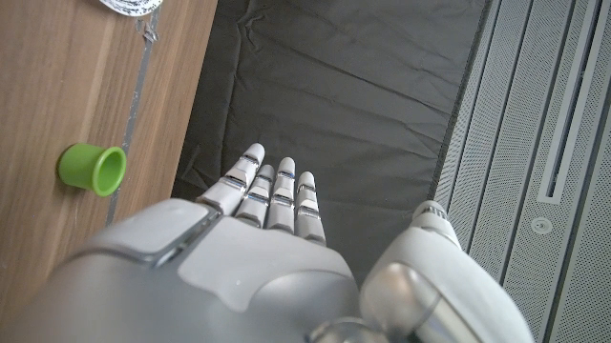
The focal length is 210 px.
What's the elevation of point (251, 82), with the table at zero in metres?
0.123 m
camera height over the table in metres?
0.165 m
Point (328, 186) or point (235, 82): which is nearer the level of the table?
Point (235, 82)
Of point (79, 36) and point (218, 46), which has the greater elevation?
Point (218, 46)
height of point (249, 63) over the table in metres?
0.106 m
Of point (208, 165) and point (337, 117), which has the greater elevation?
Point (337, 117)
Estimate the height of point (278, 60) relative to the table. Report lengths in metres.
0.176 m
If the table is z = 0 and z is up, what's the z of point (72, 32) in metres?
0.000 m
